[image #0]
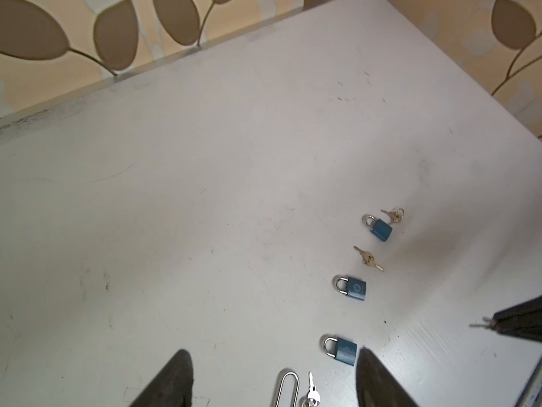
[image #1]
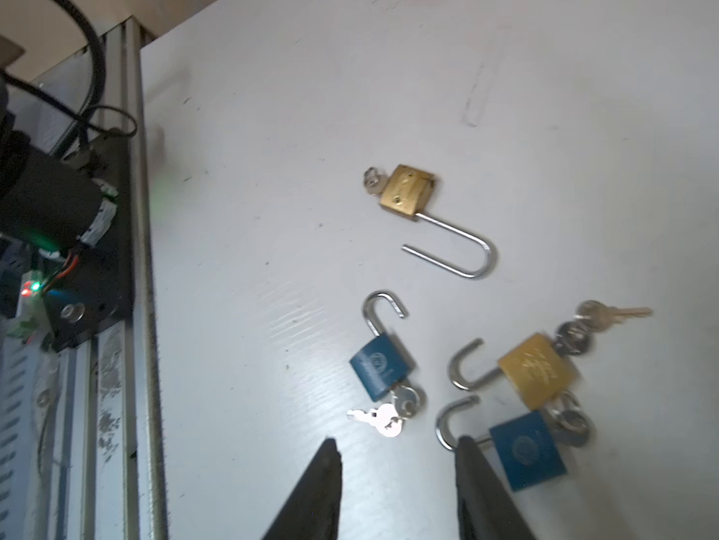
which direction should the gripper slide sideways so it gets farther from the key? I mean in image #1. left
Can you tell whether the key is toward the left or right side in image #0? right
